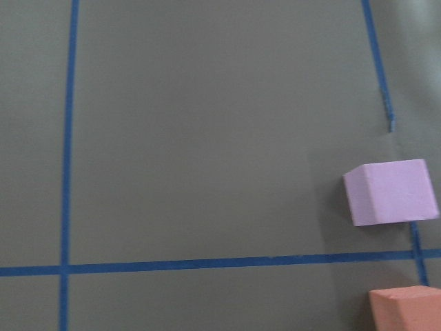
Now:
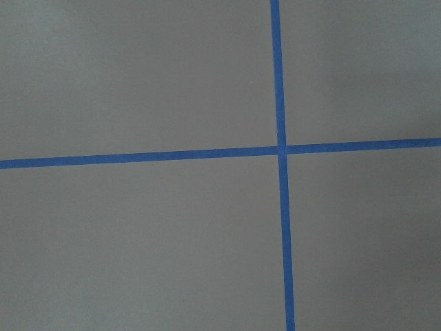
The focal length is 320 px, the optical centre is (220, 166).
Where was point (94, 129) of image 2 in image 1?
out of view
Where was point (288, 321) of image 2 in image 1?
out of view
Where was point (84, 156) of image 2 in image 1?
out of view
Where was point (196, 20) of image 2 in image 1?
out of view
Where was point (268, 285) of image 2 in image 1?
out of view
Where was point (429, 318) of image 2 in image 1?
out of view
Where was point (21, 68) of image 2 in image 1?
out of view
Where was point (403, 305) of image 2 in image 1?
out of view
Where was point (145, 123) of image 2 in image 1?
out of view
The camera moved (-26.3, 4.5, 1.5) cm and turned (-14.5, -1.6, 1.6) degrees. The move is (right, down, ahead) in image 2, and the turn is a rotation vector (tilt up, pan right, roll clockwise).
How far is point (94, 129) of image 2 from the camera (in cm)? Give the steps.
In image 1: out of view, so can't triangulate
Depth by eye ≈ 37.5 cm
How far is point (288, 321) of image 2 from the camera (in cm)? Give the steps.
In image 1: out of view, so can't triangulate
Depth by eye ≈ 37.2 cm
